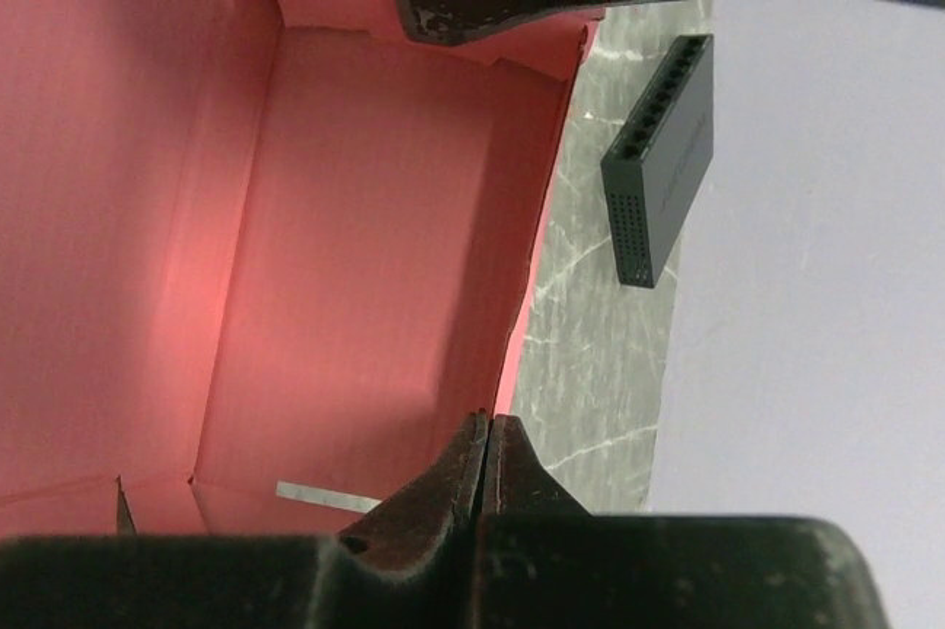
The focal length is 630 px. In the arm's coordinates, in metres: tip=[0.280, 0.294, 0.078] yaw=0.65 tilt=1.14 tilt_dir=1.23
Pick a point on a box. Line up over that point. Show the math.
Box: at (222, 185)
Going straight down, the gripper lands at: (412, 404)
Gap right in the picture ≈ -0.011 m
Gap up in the picture ≈ 0.053 m
Picture right, in the arm's axes = (cos(yaw), sin(yaw)) = (cos(0.65), sin(0.65)) = (0.796, 0.605)
Picture up, in the arm's axes = (-sin(yaw), cos(yaw)) = (-0.605, 0.796)
Move = gap right * picture right + gap up * picture up = -0.011 * (0.796, 0.605) + 0.053 * (-0.605, 0.796) = (-0.041, 0.036) m
Goal = tip + move = (0.280, 0.294) + (-0.041, 0.036) = (0.239, 0.330) m
Length of the move = sqrt((-0.041)^2 + 0.036^2) = 0.055 m
Lined up before the move (within 0.02 m)? 0.055 >= 0.02, so no
